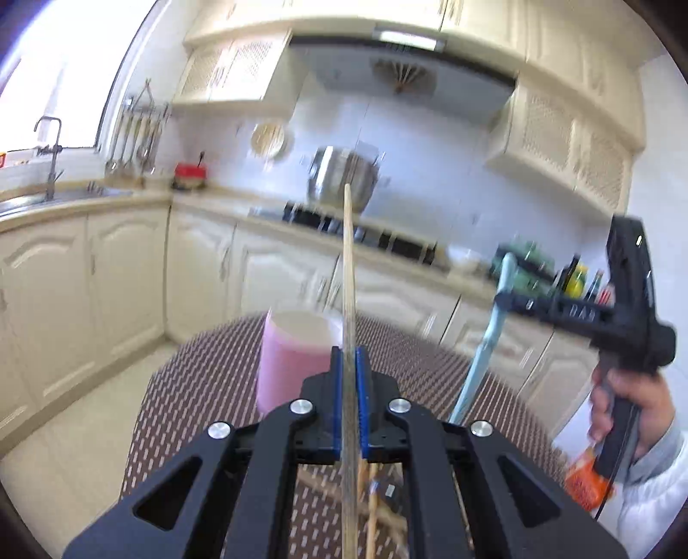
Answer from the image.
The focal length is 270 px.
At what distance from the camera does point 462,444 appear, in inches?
about 2.5 inches
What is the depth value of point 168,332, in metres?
about 1.144 metres
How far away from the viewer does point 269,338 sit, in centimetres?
about 24.0 centimetres
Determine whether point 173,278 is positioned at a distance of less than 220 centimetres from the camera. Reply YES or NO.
YES
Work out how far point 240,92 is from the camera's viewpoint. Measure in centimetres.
about 97.9 centimetres
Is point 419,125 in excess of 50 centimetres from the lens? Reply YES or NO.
YES
